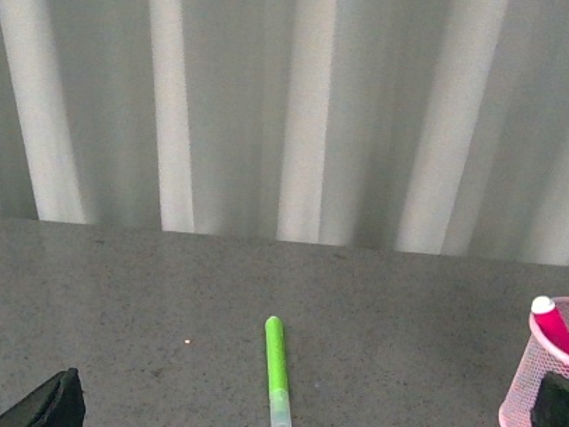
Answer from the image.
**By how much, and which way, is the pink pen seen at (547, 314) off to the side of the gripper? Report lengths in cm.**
right: 20.1 cm

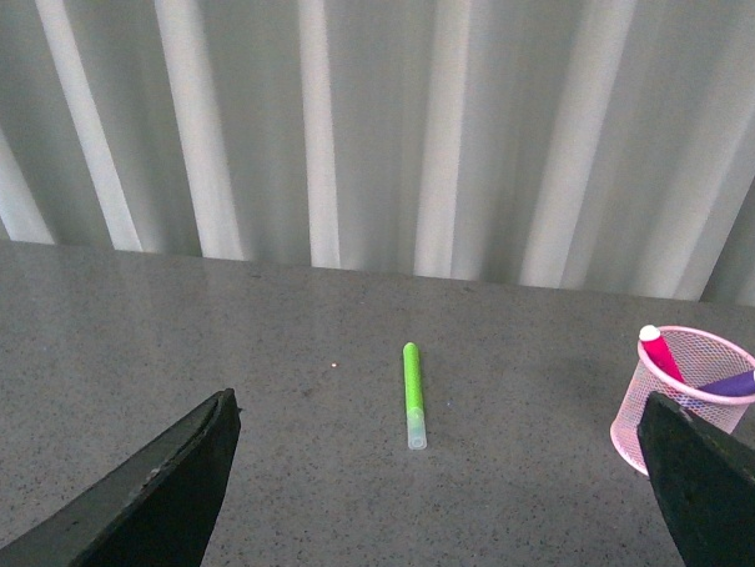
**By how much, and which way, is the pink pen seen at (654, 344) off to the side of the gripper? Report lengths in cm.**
right: 20.3 cm

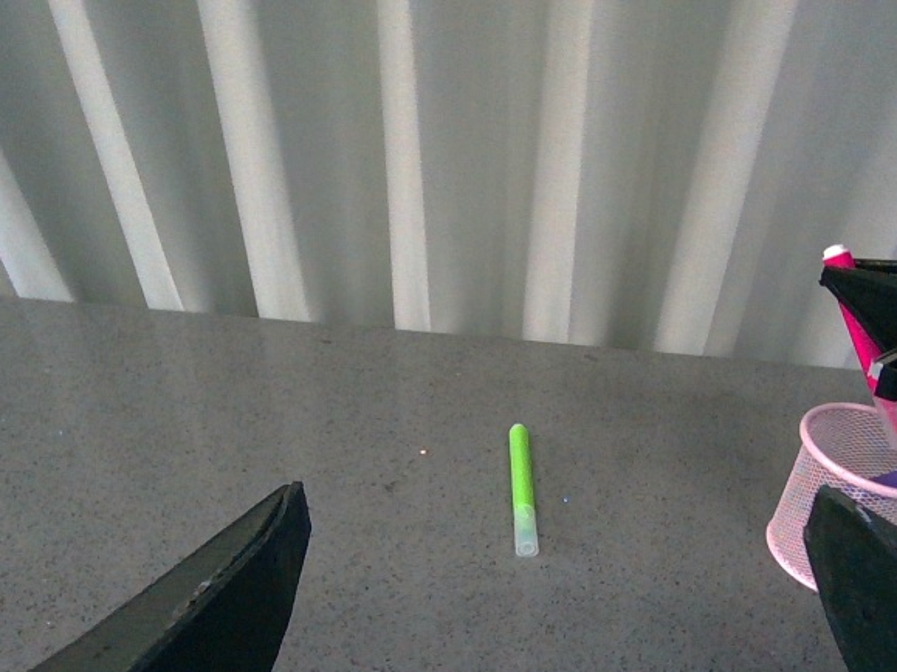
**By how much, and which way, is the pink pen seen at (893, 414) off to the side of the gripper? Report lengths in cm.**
right: 23.5 cm

